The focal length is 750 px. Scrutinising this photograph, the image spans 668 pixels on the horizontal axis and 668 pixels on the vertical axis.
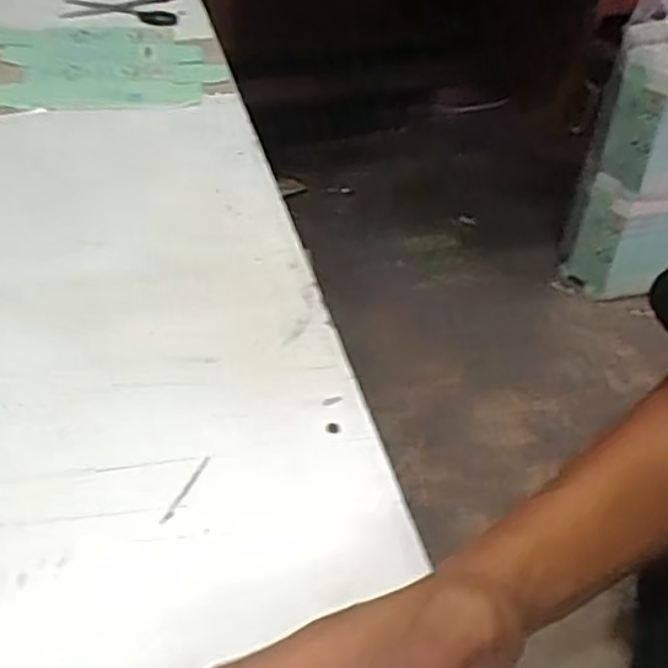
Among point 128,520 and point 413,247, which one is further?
point 413,247

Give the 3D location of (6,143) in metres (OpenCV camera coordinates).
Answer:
(-0.316, -0.184, 0.716)

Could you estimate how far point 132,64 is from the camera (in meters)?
0.858

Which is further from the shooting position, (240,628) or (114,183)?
(114,183)

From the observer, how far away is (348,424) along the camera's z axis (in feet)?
1.679

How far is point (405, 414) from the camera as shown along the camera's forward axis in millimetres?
1398

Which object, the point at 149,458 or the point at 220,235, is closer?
the point at 149,458

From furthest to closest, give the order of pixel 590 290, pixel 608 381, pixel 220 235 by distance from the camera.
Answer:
pixel 590 290 > pixel 608 381 > pixel 220 235

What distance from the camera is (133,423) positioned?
1.644 feet

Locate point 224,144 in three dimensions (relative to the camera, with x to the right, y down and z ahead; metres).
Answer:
(-0.109, -0.188, 0.738)

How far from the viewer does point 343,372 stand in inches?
21.26

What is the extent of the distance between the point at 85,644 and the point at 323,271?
1210 mm

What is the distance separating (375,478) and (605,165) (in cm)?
117.7

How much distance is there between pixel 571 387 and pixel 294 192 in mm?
876

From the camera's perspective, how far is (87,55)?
87.1 cm

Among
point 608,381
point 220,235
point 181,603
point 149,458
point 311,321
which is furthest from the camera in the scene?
point 608,381

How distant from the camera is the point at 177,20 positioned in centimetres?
95.9

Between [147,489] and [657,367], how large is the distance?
1205 mm

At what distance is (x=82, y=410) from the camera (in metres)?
0.504

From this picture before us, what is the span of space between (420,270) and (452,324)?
13.6 centimetres

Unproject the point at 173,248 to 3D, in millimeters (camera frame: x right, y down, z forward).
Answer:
(-134, -71, 626)

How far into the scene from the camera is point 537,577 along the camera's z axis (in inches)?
12.61

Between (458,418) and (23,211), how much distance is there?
3.038ft
